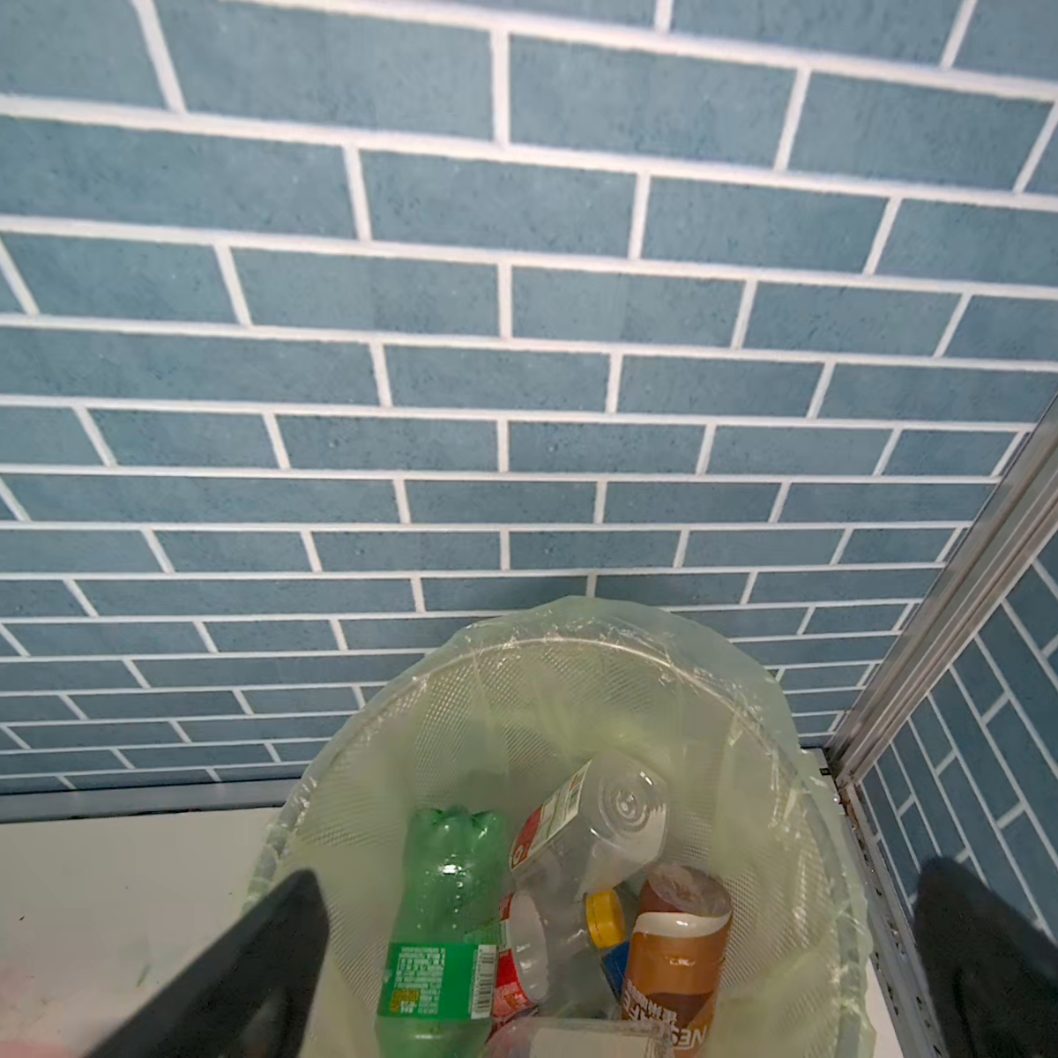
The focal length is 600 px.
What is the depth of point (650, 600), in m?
0.471
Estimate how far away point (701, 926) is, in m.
0.360
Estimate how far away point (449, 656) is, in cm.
33.3
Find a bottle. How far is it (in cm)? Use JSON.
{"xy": [443, 953], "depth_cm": 32.4}
